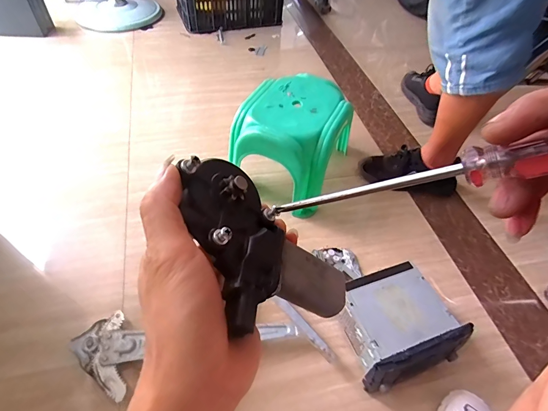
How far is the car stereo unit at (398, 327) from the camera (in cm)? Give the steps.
Edges: (363, 366), (473, 325)
Actual size: about 24.2 cm
Size in the image = sqrt((473 - 363)^2 + (366 - 325)^2) = 117 px
Focal length: about 340 px
Depth = focal length * actual size / size in the image = 340 * 24.2 / 117 = 70.3 cm
